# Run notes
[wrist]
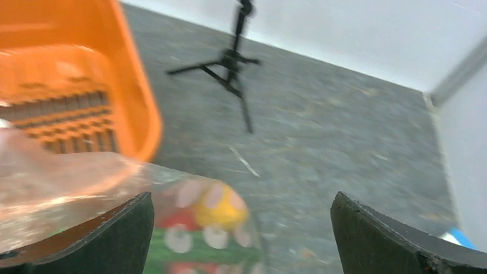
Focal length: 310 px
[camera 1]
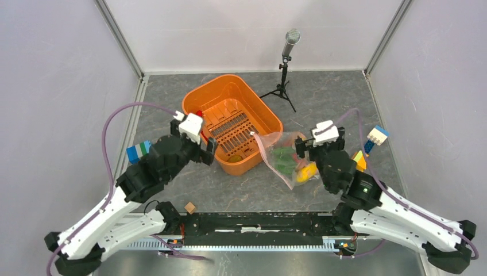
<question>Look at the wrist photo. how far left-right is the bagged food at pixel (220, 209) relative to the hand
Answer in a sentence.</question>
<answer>The sideways correction needed to align the end effector with the bagged food at pixel (220, 209) is 2.3 cm left.</answer>
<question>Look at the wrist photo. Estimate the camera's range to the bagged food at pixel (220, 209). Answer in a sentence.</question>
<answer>The camera depth at the bagged food at pixel (220, 209) is 30.7 cm.</answer>
